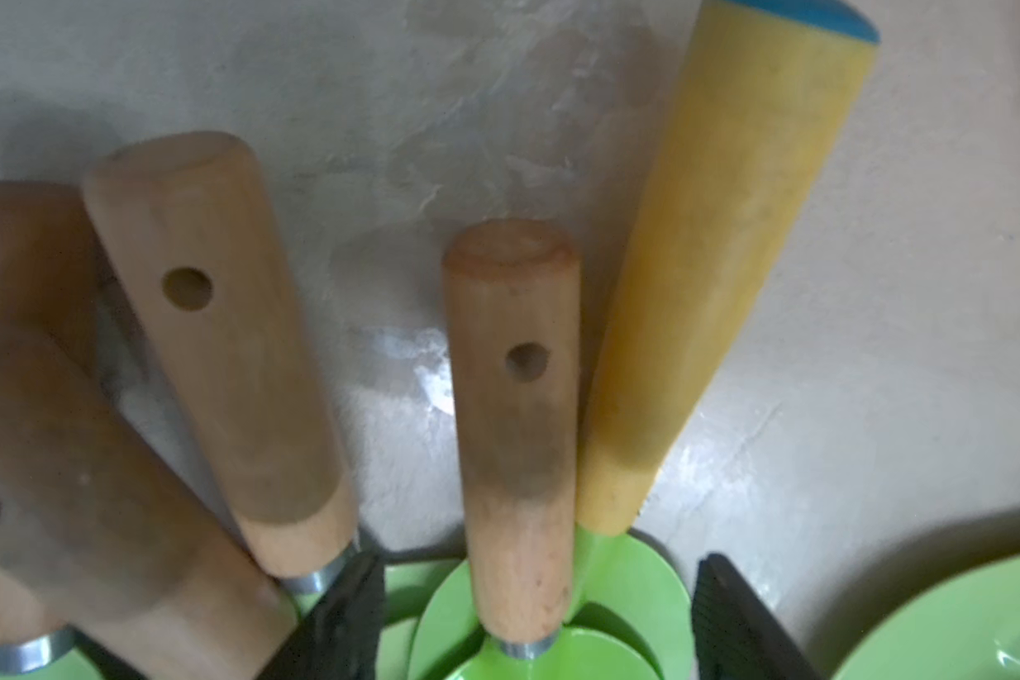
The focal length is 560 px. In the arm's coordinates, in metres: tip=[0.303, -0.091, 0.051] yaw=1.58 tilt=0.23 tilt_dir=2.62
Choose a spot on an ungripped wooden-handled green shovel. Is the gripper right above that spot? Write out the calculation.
Ungripped wooden-handled green shovel: at (512, 435)
Going straight down, the gripper lands at: (551, 542)
Offset right in the image ≈ -0.007 m
Offset up in the image ≈ 0.024 m
Image right, in the arm's axes = (cos(yaw), sin(yaw)) = (cos(1.58), sin(1.58)) = (-0.009, 1.000)
Image up, in the arm's axes = (-sin(yaw), cos(yaw)) = (-1.000, -0.009)
Move = offset right × image right + offset up × image up = -0.007 × (-0.009, 1.000) + 0.024 × (-1.000, -0.009) = (-0.024, -0.007) m
New position = tip + move = (0.303, -0.091) + (-0.024, -0.007) = (0.279, -0.098) m
Length of the move = √((-0.024)² + (-0.007)²) = 0.025 m
Lined up (within 0.02 m)? 0.025 ≥ 0.02, so no
